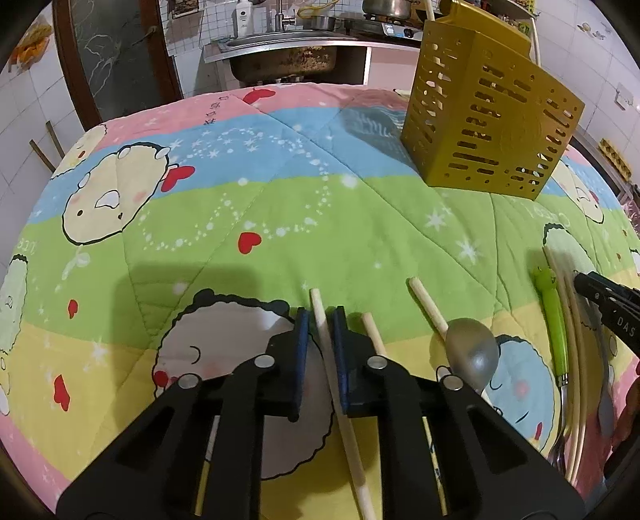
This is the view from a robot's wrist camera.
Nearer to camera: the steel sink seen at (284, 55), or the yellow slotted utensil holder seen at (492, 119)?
The yellow slotted utensil holder is closest.
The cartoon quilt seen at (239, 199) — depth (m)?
Somewhere near 0.159 m.
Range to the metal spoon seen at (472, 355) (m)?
0.102 m.
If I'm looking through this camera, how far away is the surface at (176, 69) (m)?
That's 0.855 m.
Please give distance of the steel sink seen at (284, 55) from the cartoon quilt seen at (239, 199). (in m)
Around 0.886 m, point to point.
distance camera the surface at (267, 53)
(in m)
Approximately 0.664 m.
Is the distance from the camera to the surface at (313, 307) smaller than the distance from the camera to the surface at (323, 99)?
Yes.
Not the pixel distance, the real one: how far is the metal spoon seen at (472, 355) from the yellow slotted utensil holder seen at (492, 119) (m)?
About 0.157 m.
